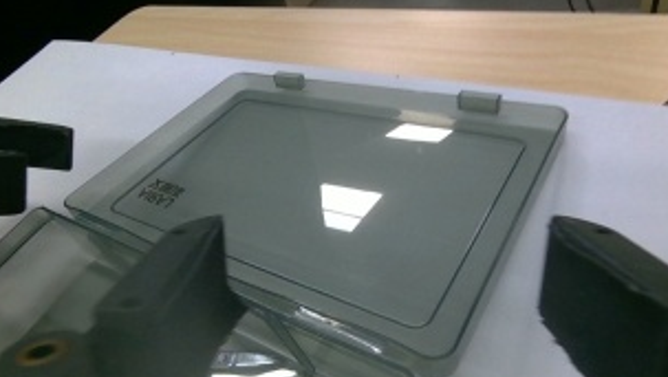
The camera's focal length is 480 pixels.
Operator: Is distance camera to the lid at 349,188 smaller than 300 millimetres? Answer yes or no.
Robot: yes
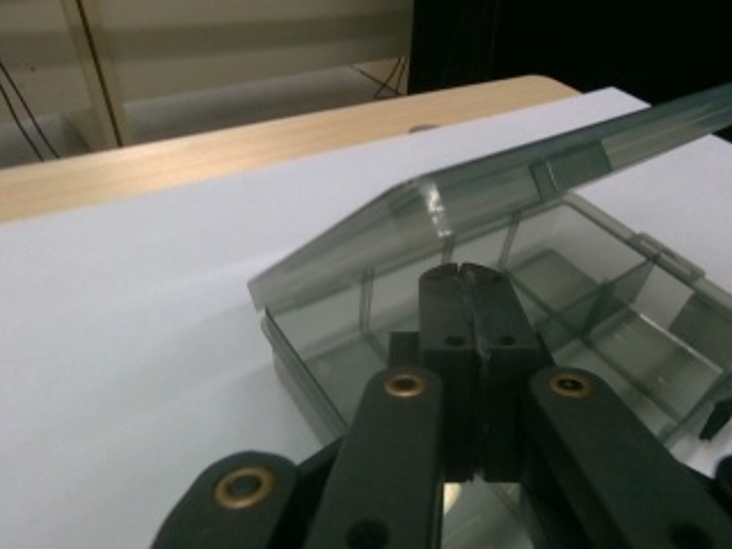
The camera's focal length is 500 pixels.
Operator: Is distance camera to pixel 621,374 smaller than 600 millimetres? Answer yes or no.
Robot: yes
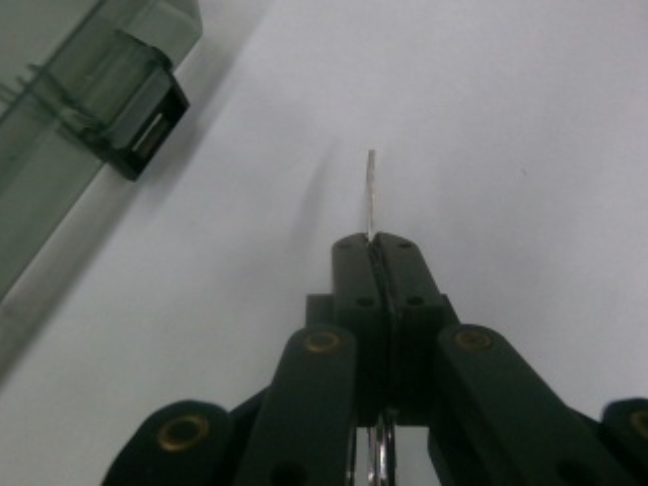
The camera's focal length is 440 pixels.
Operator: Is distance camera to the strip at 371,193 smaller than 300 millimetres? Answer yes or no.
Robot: yes
